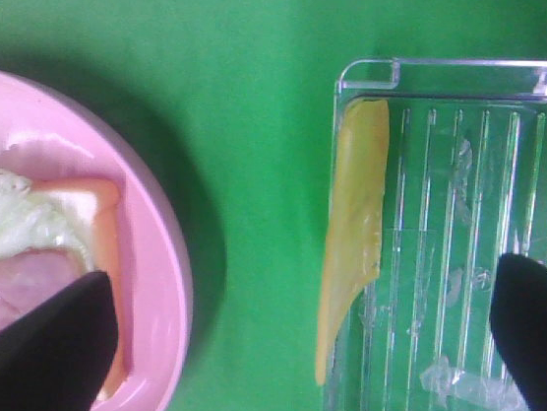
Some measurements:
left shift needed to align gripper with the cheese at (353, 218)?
nope
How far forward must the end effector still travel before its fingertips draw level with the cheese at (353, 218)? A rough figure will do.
About 3 inches.
